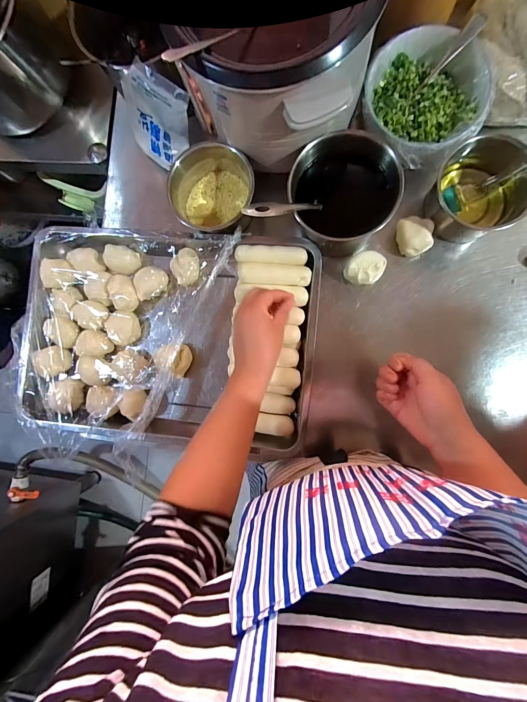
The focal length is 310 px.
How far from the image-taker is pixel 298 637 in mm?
168

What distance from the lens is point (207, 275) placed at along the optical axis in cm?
51.3

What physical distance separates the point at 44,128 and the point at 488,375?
0.973m

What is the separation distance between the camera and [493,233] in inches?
19.52

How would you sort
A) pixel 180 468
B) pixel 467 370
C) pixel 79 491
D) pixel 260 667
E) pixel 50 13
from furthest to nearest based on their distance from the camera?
pixel 79 491 > pixel 50 13 > pixel 467 370 > pixel 180 468 > pixel 260 667

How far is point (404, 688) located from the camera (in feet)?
0.480

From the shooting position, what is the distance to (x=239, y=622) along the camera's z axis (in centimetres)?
17.7

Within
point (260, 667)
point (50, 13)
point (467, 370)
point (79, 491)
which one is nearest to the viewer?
point (260, 667)

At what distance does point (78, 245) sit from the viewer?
0.581m

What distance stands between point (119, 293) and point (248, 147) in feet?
1.010

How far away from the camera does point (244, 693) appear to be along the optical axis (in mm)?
147

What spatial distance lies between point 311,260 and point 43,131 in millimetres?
650

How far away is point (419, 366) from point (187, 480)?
294 millimetres

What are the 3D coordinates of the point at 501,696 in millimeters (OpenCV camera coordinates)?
(111, 161, 145)

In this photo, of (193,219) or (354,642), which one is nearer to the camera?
(354,642)

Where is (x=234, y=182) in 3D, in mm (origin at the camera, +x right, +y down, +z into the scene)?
(-51, -293, 540)

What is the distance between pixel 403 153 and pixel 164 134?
36.9cm

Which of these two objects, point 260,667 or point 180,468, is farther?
point 180,468

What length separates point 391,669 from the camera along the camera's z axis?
0.155m

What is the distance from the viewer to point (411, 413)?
379mm

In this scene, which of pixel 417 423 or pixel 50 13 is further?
pixel 50 13

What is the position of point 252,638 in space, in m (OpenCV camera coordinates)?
(-0.006, 0.155, 0.168)

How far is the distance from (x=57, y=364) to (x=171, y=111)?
442 mm
